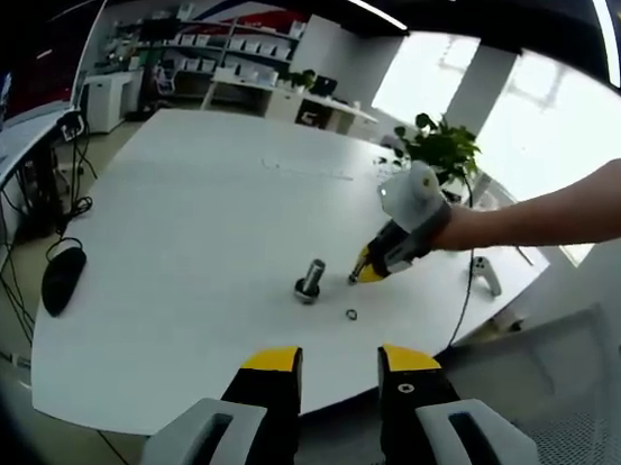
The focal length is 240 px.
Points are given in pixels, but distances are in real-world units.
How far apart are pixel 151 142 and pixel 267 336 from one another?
0.677 meters

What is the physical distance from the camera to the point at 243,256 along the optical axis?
0.364 m

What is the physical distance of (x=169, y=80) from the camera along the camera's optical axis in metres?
3.277

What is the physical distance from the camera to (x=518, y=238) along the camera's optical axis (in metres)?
0.217

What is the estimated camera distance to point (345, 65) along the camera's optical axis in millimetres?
4769

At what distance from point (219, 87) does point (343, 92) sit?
281.6cm

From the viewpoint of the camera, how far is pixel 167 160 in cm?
52.2

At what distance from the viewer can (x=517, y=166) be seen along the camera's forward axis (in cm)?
190.9

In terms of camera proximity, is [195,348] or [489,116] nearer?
[195,348]

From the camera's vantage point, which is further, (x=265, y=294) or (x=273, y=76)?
(x=273, y=76)

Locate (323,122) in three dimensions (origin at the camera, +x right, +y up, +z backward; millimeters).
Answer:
(174, 1670, -3360)

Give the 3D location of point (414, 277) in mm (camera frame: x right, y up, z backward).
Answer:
(215, -94, -452)

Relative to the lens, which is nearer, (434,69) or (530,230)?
(530,230)

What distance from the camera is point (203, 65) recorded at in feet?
12.377

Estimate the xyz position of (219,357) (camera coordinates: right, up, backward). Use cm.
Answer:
(-10.7, -14.0, -23.1)

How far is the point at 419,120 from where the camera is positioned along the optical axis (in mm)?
906

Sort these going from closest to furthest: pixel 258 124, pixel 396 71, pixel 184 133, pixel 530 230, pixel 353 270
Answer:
pixel 530 230 < pixel 353 270 < pixel 184 133 < pixel 258 124 < pixel 396 71

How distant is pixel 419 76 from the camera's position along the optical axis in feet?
10.365

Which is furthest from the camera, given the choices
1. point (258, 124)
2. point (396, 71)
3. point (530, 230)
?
point (396, 71)

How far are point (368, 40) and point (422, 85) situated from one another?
2.320 metres

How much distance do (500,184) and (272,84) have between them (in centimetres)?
310.6

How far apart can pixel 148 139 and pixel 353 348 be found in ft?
2.585

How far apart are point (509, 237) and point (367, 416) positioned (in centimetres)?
28.6
